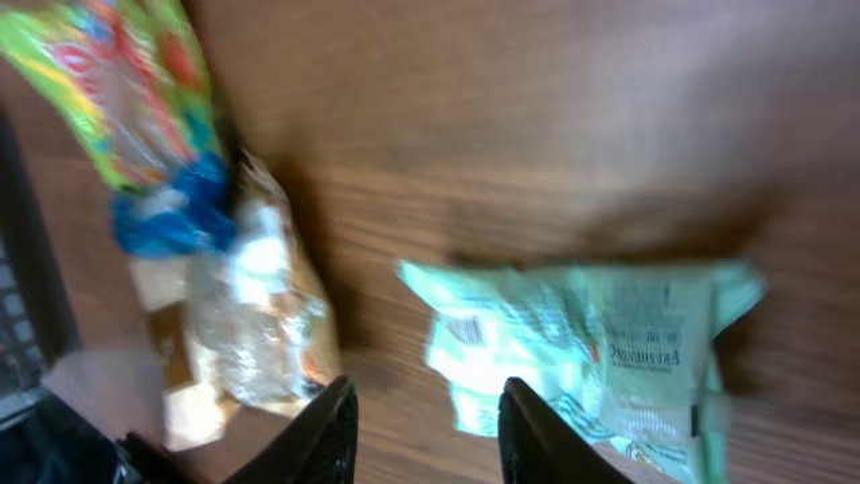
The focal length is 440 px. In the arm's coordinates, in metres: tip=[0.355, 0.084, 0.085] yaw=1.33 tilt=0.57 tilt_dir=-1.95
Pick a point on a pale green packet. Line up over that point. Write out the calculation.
Pale green packet: at (595, 330)
Where the gripper would land: (542, 273)
Gap right in the picture ≈ 0.023 m
Gap up in the picture ≈ -0.010 m
Picture right, in the arm's axes = (cos(yaw), sin(yaw)) = (cos(1.33), sin(1.33)) = (0.238, 0.971)
Picture up, in the arm's axes = (-sin(yaw), cos(yaw)) = (-0.971, 0.238)
Move = gap right · picture right + gap up · picture up = 0.023 · (0.238, 0.971) + (-0.010) · (-0.971, 0.238) = (0.015, 0.020) m
Goal = tip + move = (0.355, 0.084) + (0.015, 0.020) = (0.370, 0.104) m
Distance to move = √(0.015² + 0.020²) = 0.025 m
Lined up before the move (within 0.02 m)? 0.025 ≥ 0.02, so no
